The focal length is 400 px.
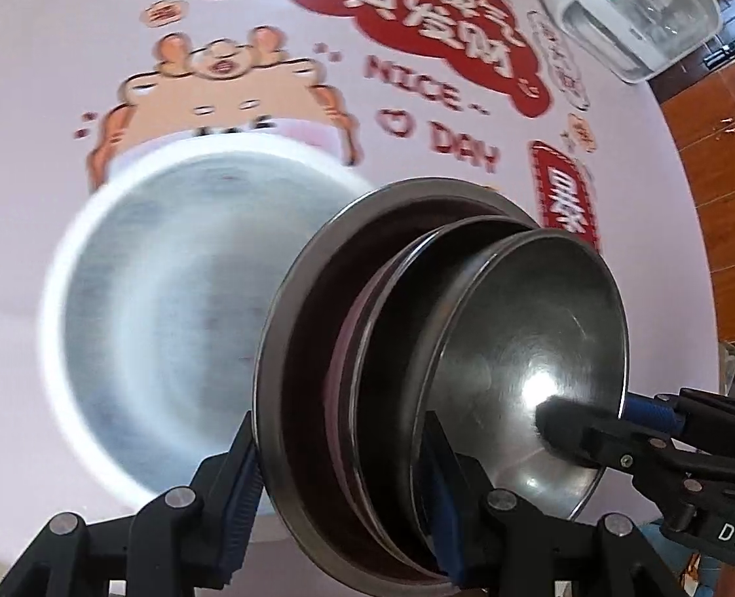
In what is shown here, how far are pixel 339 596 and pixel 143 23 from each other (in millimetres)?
435

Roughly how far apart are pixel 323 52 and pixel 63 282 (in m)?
0.26

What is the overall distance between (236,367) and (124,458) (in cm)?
7.3

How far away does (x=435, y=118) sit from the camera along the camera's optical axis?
315 millimetres

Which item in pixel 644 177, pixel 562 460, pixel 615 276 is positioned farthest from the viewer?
pixel 644 177

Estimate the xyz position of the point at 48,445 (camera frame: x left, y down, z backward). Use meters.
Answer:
(0.168, 0.077, -0.154)

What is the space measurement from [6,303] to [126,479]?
123 millimetres

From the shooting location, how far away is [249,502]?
8.4cm

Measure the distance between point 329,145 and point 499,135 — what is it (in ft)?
0.58

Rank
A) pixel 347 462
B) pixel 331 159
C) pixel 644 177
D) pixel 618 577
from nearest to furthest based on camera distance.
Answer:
pixel 618 577 < pixel 347 462 < pixel 331 159 < pixel 644 177

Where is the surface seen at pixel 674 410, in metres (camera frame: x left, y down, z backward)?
(-0.142, 0.048, -0.140)

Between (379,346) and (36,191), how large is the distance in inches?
9.10

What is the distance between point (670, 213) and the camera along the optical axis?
20.11 inches

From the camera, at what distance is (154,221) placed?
7.14 inches

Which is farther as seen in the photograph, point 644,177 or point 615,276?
point 644,177

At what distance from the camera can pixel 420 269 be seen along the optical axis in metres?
0.10

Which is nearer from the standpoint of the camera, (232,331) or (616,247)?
(232,331)

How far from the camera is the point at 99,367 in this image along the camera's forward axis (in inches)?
6.24

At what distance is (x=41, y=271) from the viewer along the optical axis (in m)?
0.17

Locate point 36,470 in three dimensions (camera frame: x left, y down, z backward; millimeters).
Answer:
(176, 91, -146)

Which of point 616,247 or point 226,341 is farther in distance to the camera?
point 616,247

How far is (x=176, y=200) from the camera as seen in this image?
0.19 metres

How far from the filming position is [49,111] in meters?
0.19
